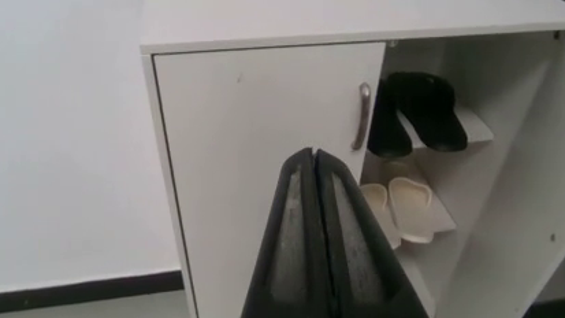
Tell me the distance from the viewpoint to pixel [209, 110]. 471 millimeters or so.
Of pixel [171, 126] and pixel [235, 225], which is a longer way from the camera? Pixel [235, 225] is farther.
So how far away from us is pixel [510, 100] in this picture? Close to 666 millimeters.
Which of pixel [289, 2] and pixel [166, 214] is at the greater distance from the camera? My answer is pixel [166, 214].
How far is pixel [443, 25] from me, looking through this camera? I'd estimate 493 millimeters.
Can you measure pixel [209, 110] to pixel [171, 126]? Approximately 43 millimeters.
